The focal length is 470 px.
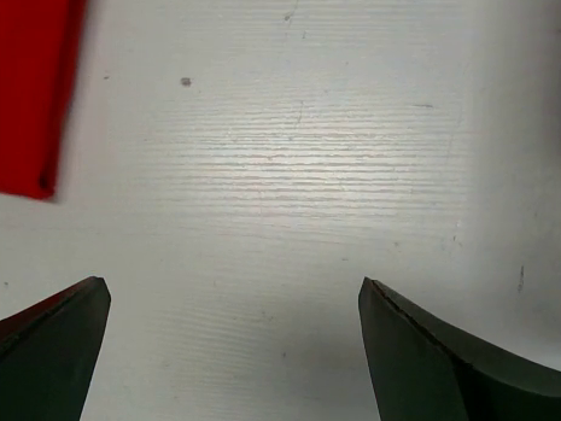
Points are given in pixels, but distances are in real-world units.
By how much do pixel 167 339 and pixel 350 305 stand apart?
119 millimetres

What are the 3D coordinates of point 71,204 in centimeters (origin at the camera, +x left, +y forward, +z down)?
(14.0, 31.0, -0.4)

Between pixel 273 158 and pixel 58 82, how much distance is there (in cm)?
14.9

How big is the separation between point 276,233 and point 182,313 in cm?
7.9

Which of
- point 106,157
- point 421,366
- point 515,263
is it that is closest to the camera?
point 421,366

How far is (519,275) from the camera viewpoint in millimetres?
267

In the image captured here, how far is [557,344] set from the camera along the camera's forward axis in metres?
0.26

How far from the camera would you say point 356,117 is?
28.4 cm

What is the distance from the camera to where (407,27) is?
282 millimetres

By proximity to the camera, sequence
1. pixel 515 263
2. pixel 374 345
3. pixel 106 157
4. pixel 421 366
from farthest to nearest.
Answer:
pixel 106 157
pixel 515 263
pixel 374 345
pixel 421 366

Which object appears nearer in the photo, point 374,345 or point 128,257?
point 374,345

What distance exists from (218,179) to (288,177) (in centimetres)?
4.4

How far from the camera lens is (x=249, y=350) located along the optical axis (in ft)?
0.94

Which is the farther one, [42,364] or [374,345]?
[374,345]

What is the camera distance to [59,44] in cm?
29.9

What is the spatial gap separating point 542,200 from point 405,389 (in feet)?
0.66

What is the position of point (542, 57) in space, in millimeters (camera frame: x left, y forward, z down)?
(-142, 269, -83)

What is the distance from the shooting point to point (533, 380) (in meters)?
0.07

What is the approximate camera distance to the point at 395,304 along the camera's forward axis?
120mm

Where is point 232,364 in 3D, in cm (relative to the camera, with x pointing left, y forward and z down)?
(3.0, 28.9, 9.7)

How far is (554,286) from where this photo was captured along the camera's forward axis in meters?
0.26

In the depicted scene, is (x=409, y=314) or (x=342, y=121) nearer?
(x=409, y=314)

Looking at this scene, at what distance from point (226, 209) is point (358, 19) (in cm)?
13.7
